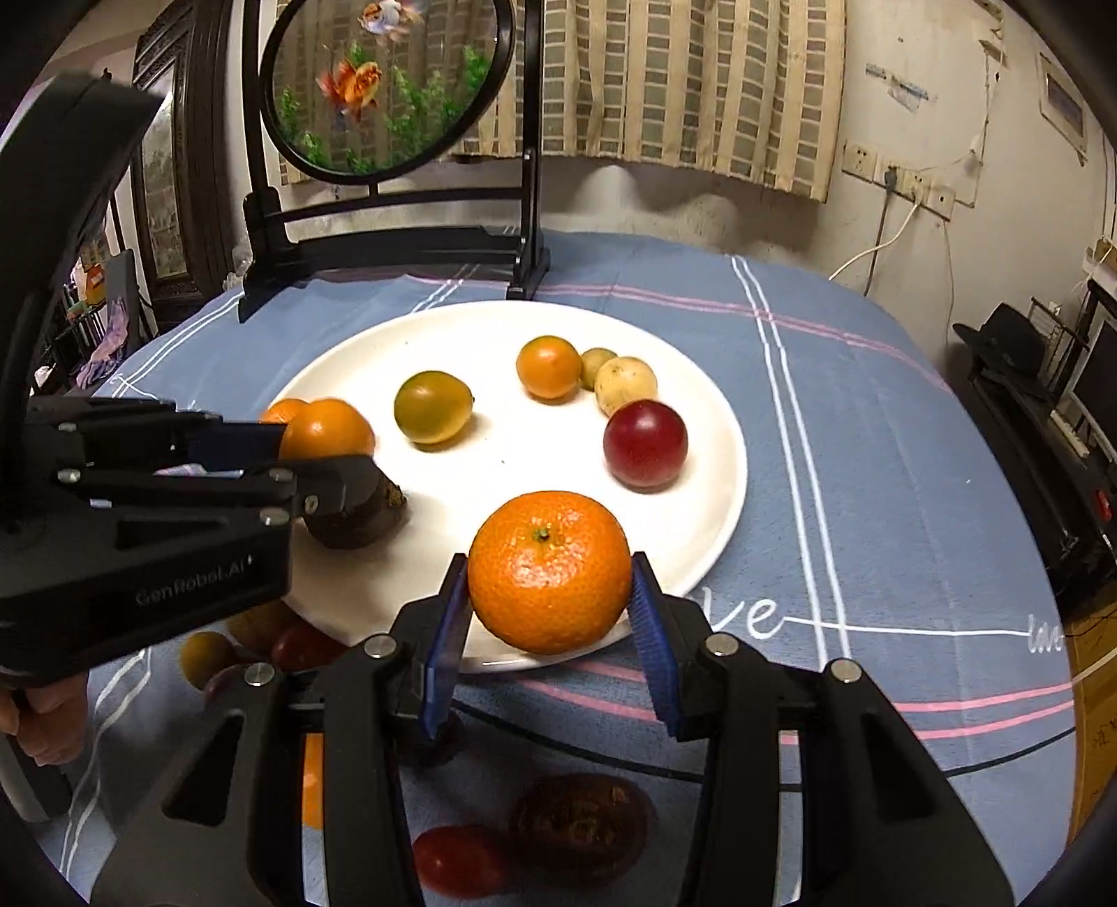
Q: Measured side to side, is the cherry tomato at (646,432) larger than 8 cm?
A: no
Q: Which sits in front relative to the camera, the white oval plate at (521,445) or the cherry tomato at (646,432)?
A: the cherry tomato
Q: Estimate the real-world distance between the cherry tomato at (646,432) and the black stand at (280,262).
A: roughly 51.2 cm
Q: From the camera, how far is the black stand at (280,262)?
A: roughly 42.5 cm
